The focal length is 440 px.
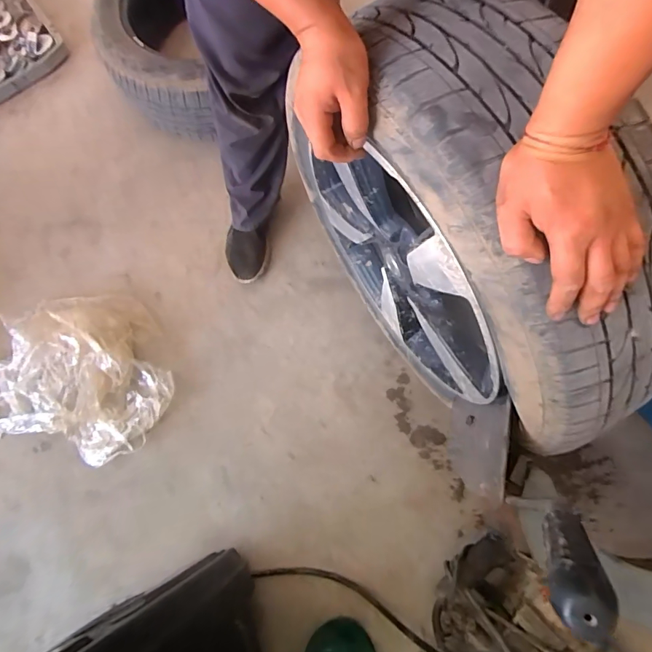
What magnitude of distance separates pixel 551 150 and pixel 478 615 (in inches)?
29.59

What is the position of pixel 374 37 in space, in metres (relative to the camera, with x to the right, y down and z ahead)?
(0.049, -0.293, 0.417)

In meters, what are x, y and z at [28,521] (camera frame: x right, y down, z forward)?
(-0.610, 0.394, 0.944)

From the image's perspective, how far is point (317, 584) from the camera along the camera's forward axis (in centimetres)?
91.5

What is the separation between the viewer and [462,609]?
777 millimetres

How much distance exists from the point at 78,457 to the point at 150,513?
0.668ft

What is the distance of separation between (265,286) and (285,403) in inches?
11.20

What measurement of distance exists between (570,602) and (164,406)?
92.7 cm

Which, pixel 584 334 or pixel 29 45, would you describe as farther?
pixel 29 45

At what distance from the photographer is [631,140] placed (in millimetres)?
365

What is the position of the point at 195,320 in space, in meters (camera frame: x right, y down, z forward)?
(-0.313, -0.017, 1.058)

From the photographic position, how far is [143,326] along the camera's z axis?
41.54 inches

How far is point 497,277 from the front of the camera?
1.266 feet

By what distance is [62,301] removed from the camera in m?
1.063

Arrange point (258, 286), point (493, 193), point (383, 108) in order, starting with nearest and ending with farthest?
point (493, 193)
point (383, 108)
point (258, 286)

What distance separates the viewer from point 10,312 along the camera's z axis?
3.497 ft

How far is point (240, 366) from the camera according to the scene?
103.5 cm

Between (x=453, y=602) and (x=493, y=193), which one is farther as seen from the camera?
(x=453, y=602)

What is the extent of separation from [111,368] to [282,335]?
381 mm

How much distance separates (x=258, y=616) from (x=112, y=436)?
0.468 meters

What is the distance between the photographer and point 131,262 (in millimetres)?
1122

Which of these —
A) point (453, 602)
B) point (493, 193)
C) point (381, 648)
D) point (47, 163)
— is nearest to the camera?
point (493, 193)
